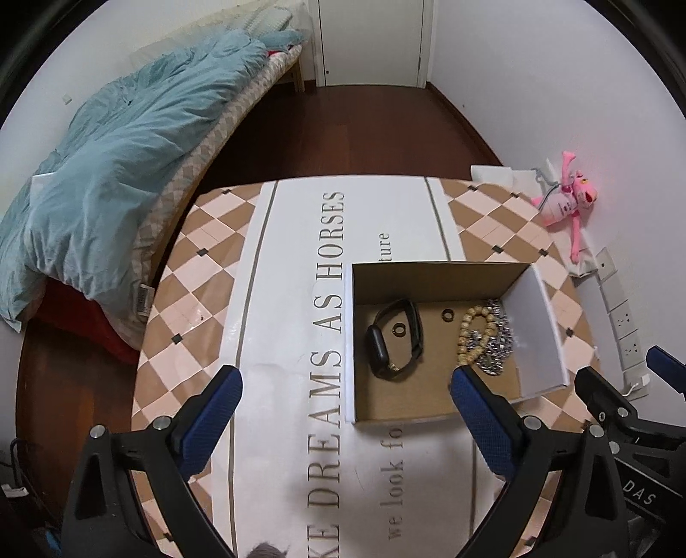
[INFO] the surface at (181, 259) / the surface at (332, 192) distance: 9 inches
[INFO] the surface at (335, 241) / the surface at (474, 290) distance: 7 inches
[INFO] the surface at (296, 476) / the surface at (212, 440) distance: 6 inches
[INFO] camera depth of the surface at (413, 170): 42 inches
